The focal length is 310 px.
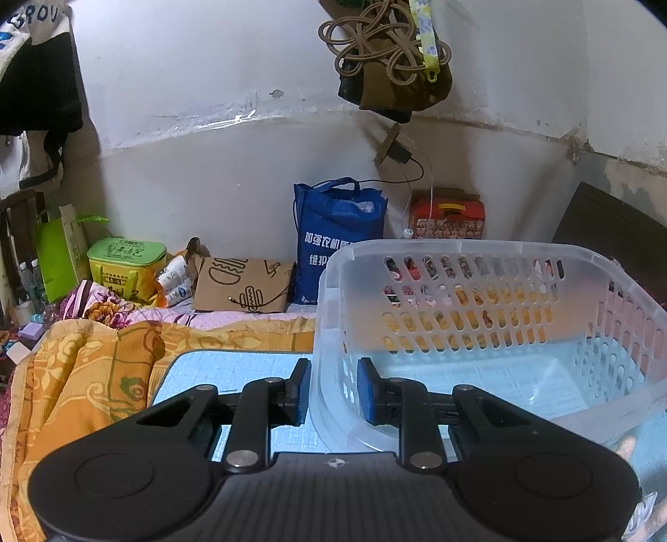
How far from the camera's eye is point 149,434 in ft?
0.204

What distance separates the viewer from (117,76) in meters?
0.607

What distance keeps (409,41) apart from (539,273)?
587 mm

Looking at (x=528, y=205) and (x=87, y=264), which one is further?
(x=528, y=205)

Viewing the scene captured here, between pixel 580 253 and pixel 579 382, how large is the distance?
0.430 ft

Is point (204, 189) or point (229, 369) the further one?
point (204, 189)

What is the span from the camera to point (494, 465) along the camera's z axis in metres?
0.054

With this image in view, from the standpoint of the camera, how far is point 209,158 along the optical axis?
2.661ft

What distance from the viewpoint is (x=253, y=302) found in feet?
3.003

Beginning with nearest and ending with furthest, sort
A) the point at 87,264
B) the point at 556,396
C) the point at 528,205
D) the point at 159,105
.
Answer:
1. the point at 556,396
2. the point at 159,105
3. the point at 87,264
4. the point at 528,205

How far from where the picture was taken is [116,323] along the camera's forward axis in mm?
729

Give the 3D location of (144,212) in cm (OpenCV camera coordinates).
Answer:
(-62.0, -27.8, 86.4)

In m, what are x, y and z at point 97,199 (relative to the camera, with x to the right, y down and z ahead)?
(-0.814, -0.333, 0.809)

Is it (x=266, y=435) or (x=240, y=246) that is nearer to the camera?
(x=266, y=435)

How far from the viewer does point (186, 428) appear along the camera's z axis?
0.221 ft

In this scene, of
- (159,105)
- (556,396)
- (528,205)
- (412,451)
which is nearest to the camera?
(412,451)

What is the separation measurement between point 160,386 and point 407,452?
30.6cm

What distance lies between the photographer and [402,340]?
27.7 centimetres

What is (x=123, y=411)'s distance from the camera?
0.476 metres

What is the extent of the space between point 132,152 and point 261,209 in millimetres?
483

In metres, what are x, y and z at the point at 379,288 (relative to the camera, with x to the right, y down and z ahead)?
(0.039, -0.006, 0.255)

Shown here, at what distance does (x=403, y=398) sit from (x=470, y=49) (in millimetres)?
1082

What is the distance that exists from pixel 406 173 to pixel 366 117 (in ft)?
0.701
